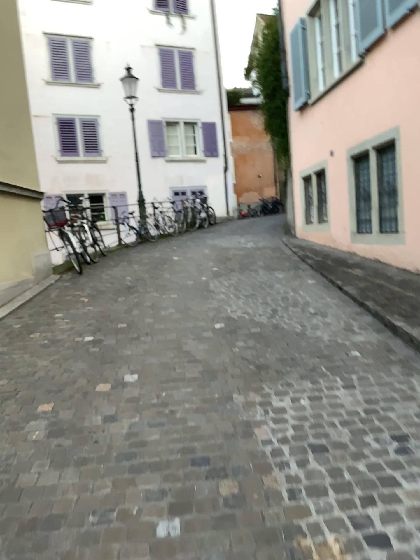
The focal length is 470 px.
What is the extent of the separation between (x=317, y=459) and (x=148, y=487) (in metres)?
0.78

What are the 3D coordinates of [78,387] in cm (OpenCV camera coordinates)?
(-86, 75, 310)

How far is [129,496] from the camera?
2018mm

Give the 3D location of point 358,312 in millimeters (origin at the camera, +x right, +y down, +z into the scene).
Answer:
(1406, 366, 4410)

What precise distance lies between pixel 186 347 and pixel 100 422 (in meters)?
1.23

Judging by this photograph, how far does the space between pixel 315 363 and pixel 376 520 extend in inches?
60.3

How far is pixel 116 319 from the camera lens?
4590 mm

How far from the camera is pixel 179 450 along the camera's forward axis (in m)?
2.33

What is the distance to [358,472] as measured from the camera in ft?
6.82

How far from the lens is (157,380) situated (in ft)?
10.4

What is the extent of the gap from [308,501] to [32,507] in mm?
1158

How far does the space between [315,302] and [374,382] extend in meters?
1.86

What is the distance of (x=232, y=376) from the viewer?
318cm

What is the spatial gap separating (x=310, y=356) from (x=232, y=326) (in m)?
0.98

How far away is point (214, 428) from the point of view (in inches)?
99.1

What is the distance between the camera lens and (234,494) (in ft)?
6.55

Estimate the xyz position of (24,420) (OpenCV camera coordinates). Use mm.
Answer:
(-1069, 844, 2711)

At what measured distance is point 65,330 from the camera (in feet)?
14.2
